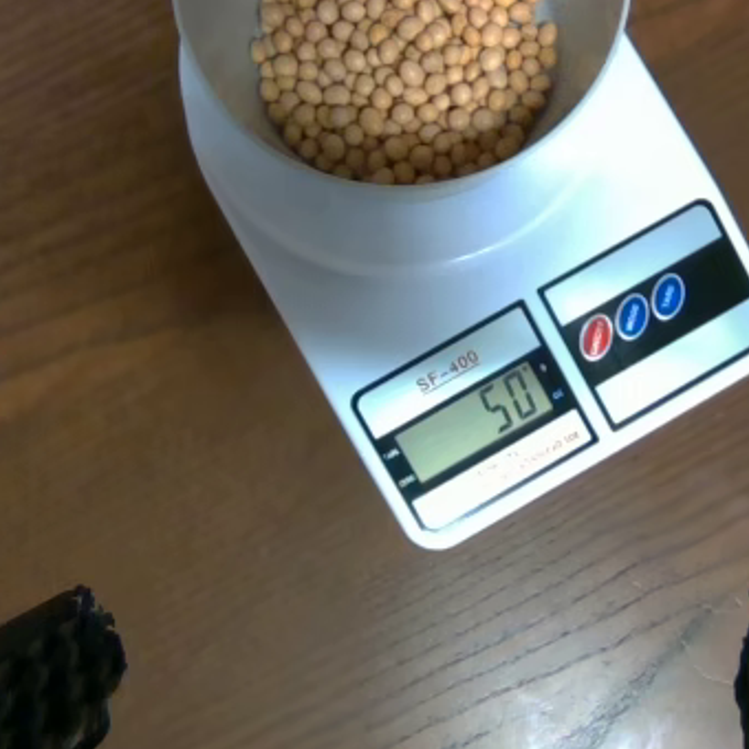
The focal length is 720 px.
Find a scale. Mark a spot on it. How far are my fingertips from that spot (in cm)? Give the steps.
Where the fingertips would meet: at (428, 643), depth ≈ 9.5 cm
Scale: at (509, 353), depth ≈ 24.3 cm
Forward = object depth − fingertip depth = 24.3 − 9.5 = 14.8 cm
Right of the fingertips ≈ 2.6 cm
Down from the fingertips ≈ -4.6 cm
Distance = √(forward² + right² + down²) = √(14.8² + 2.6² + (-4.6)²) = 15.7 cm
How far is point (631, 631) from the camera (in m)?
0.258
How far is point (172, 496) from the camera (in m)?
0.258
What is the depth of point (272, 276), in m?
0.240
